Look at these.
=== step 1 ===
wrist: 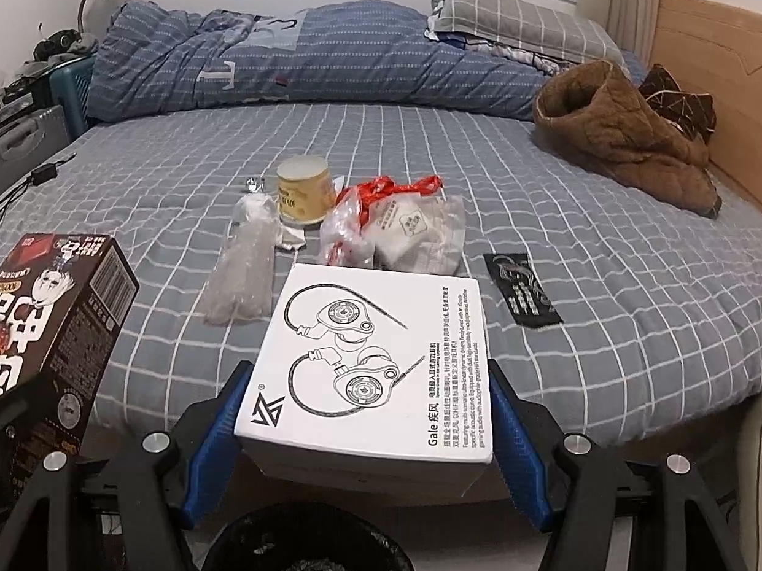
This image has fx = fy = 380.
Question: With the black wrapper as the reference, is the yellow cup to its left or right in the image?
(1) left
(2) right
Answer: 1

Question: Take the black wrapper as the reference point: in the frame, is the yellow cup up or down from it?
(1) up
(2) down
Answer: 1

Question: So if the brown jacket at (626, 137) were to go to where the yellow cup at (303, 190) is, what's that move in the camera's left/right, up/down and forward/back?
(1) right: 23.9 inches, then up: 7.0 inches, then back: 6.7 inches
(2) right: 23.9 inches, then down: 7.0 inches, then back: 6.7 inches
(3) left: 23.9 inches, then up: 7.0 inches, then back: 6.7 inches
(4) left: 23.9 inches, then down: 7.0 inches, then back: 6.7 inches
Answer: 4

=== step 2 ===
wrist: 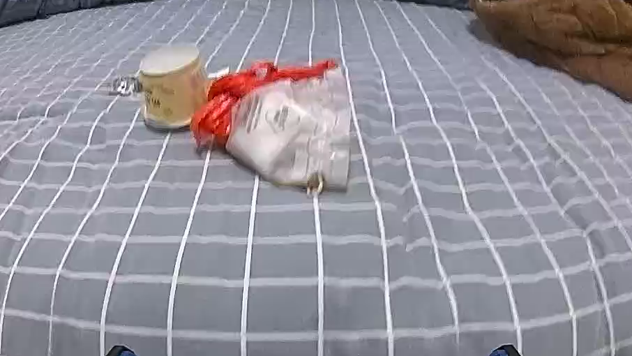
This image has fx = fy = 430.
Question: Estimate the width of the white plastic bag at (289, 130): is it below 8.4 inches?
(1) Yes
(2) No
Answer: 1

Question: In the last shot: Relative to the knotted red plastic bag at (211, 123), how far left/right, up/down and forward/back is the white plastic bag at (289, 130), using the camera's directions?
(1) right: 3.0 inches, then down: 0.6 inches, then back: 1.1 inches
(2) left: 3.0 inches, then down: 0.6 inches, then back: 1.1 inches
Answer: 1

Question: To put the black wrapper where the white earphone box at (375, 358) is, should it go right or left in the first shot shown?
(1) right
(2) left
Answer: 2

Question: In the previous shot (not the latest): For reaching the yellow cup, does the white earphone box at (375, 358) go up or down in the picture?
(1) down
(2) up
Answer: 2

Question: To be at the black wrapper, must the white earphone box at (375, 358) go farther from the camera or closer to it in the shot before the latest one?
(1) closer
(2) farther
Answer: 2

